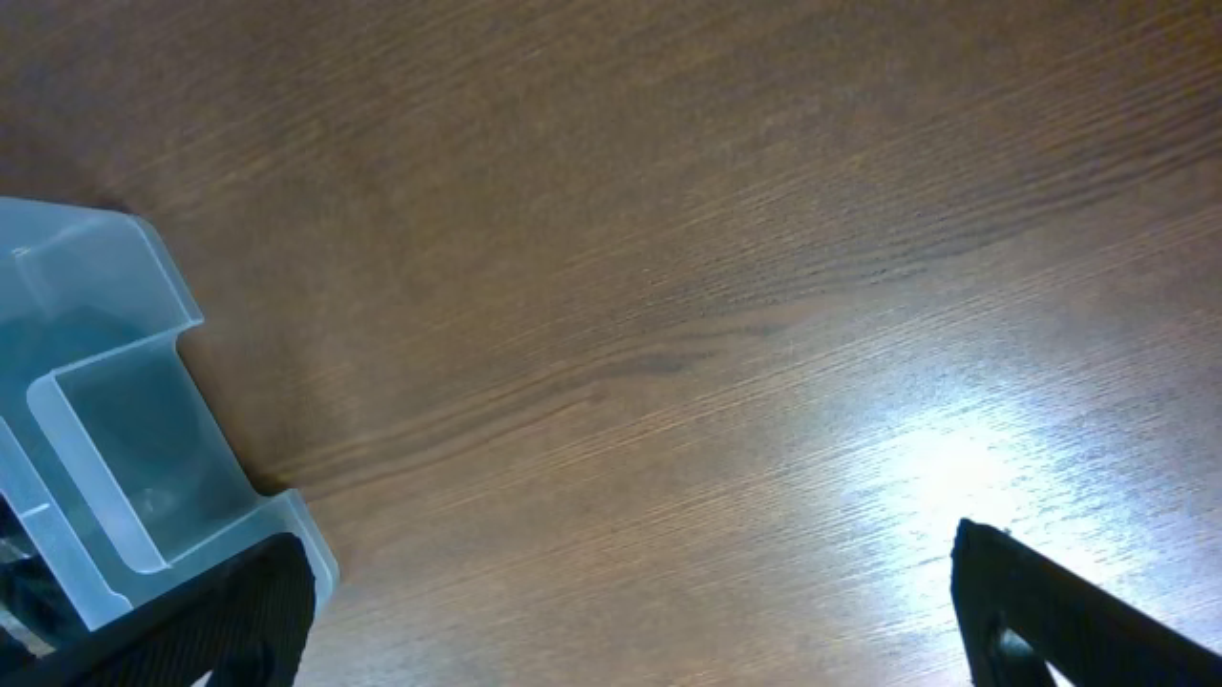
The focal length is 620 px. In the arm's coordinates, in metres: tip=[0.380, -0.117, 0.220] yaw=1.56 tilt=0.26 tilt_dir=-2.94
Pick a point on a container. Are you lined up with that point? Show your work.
Container: at (138, 506)
Going straight down, the gripper lands at: (632, 332)
Error right in the image ~ -0.211 m
Error up in the image ~ -0.068 m
Image right, in the arm's axes = (cos(yaw), sin(yaw)) = (cos(1.56), sin(1.56)) = (0.011, 1.000)
Image up, in the arm's axes = (-sin(yaw), cos(yaw)) = (-1.000, 0.011)
Move = error right * image right + error up * image up = -0.211 * (0.011, 1.000) + (-0.068) * (-1.000, 0.011) = (0.066, -0.212) m
Goal = tip + move = (0.380, -0.117) + (0.066, -0.212) = (0.446, -0.329) m
Distance to move = sqrt(0.066**2 + (-0.212)**2) = 0.222 m
Lined up (within 0.02 m)? 0.222 >= 0.02, so no
